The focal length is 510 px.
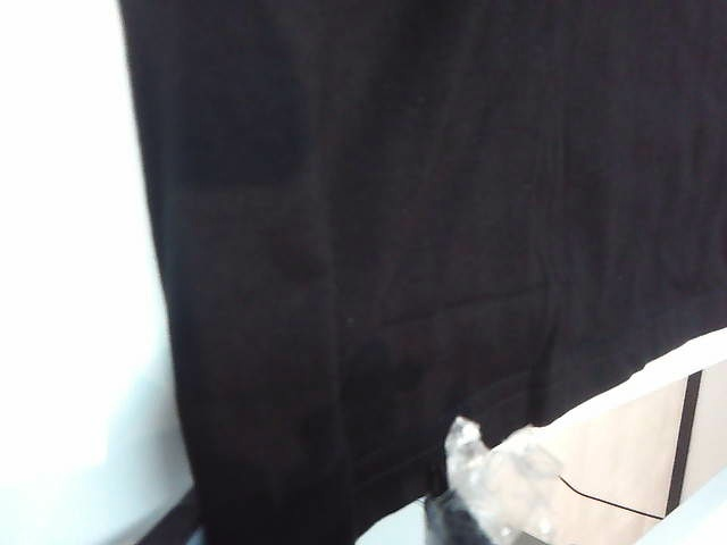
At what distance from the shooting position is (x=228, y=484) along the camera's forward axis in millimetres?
98

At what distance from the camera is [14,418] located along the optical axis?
0.079 metres

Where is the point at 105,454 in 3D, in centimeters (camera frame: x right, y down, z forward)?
(-4.6, 3.1, 8.8)

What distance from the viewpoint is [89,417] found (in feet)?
0.280

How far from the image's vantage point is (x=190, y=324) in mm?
91

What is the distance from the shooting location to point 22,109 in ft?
0.233

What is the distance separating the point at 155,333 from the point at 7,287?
0.022 metres

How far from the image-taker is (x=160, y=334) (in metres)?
0.089

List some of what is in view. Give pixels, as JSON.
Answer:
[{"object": "shirt", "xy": [256, 278]}]

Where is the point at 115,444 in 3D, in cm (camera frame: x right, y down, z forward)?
(-4.4, 2.9, 8.9)

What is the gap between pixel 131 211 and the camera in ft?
0.270

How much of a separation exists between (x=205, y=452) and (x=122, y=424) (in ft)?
0.052

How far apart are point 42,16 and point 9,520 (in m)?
0.076

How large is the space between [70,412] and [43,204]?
0.034 m

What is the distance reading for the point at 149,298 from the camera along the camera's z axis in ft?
0.285
